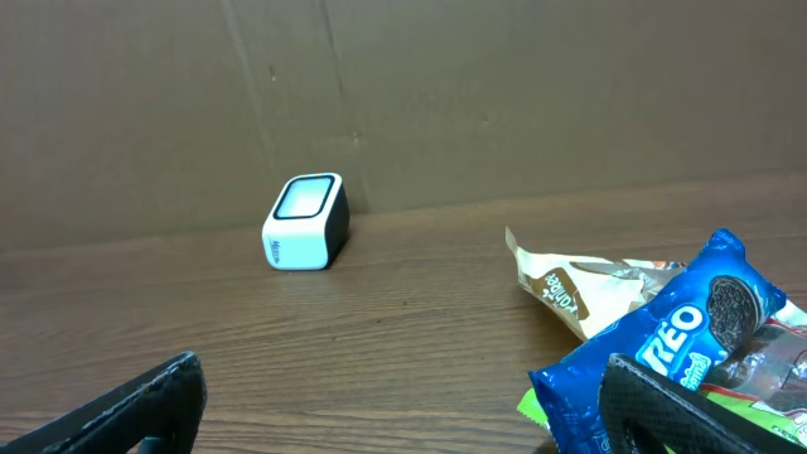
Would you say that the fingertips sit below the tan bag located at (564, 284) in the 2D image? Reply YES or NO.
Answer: YES
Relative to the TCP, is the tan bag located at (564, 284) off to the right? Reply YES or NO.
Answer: YES
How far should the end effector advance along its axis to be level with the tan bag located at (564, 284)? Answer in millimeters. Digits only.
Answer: 214
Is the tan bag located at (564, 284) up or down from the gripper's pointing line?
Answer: down
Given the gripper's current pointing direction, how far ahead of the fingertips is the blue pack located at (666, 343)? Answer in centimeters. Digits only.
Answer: 10.0
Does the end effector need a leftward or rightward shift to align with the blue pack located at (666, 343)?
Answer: right
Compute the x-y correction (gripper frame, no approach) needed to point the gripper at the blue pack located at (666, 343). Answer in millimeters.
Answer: right: 142 / down: 76
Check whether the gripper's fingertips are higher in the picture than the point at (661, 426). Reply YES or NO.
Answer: YES
